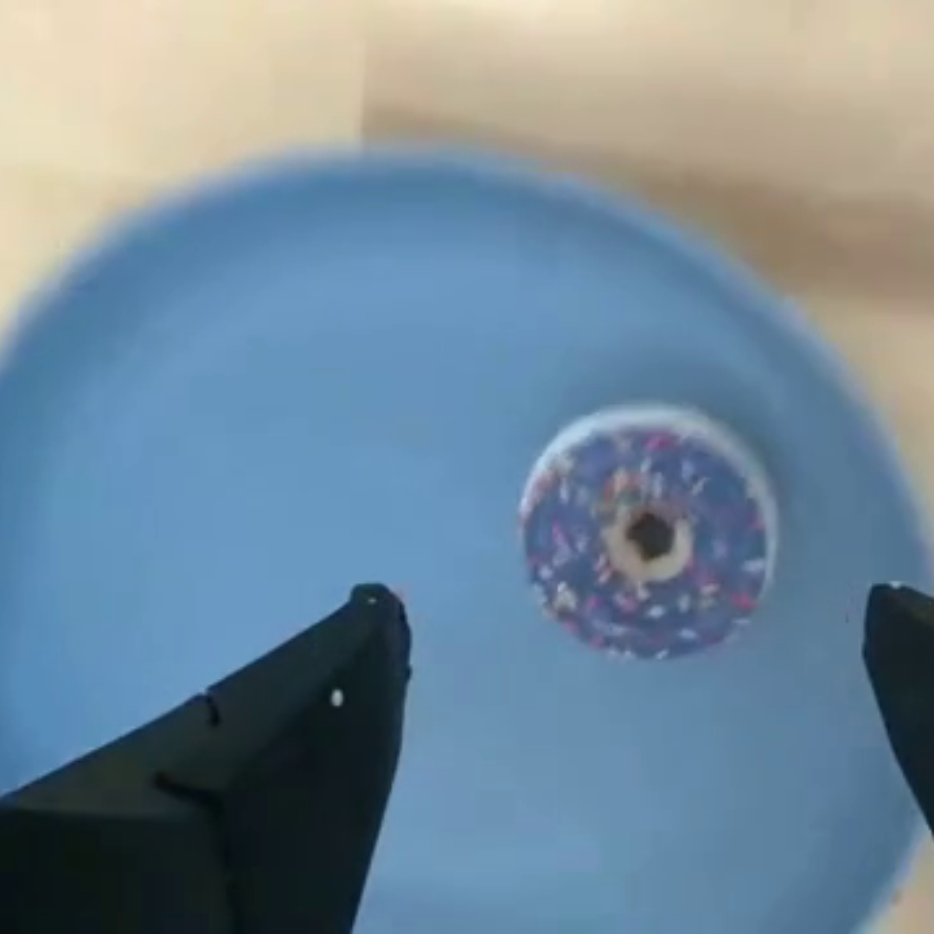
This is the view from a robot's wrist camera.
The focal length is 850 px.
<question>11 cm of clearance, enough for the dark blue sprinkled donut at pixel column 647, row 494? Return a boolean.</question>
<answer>true</answer>
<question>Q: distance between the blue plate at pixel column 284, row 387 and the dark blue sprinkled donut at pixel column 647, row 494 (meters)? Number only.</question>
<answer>0.076</answer>
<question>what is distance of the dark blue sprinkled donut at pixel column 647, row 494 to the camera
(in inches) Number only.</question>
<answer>6.2</answer>
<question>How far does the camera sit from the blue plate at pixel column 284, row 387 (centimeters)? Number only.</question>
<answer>17.0</answer>
